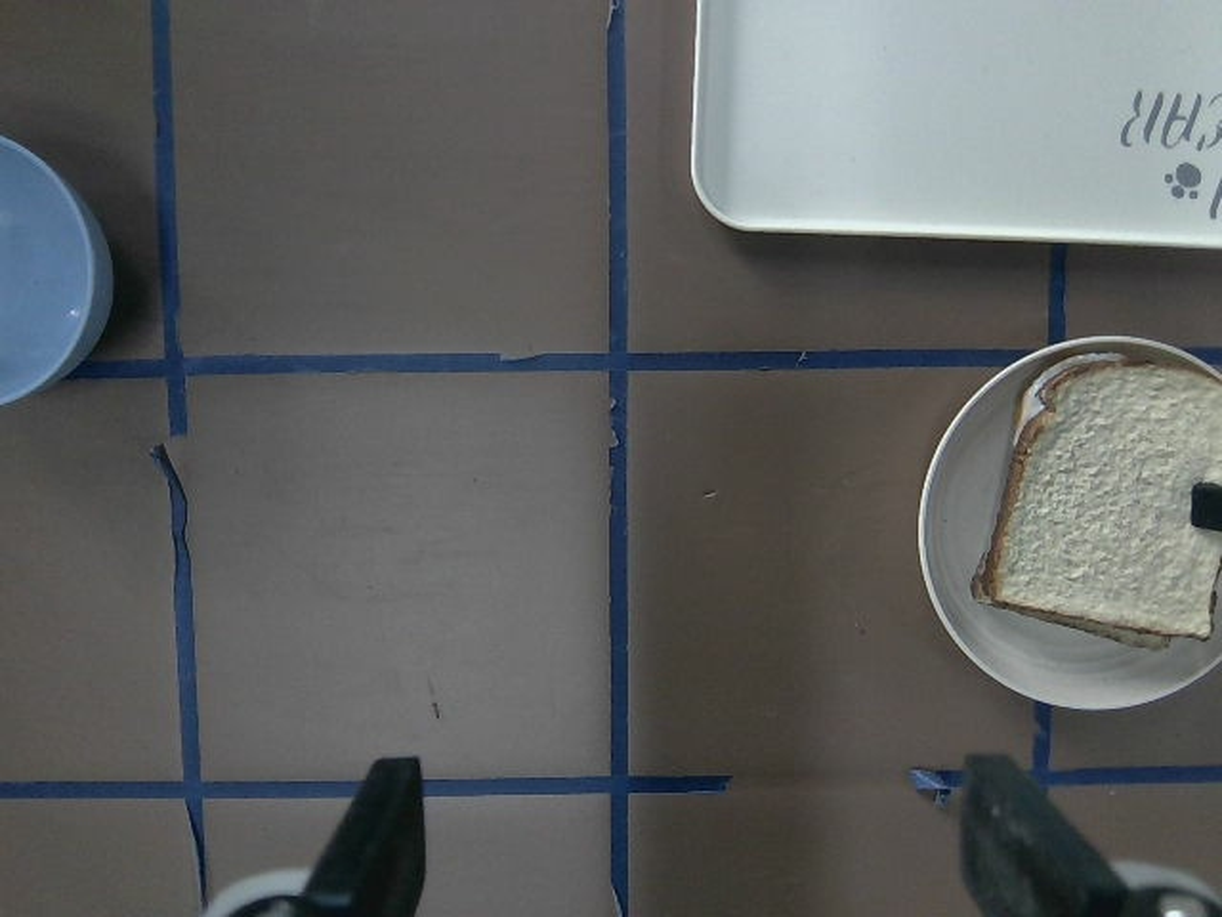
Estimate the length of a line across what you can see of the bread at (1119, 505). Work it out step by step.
True size ≈ 14.1 cm
Opposite edges: (1085, 630), (1158, 363)
Size in pixels = √((1158 − 1085)² + (630 − 363)²) = 277 px
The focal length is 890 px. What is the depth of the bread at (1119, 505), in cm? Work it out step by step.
Distance = focal length × true size ÷ size in pixels = 890 × 14.1 ÷ 277 = 45.3 cm
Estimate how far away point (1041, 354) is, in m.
0.456
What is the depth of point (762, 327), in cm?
48.1
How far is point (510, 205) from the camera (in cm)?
47.4
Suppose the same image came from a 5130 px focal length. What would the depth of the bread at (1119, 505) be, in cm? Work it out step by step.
Distance = focal length × true size ÷ size in pixels = 5130 × 14.1 ÷ 277 = 261.1 cm
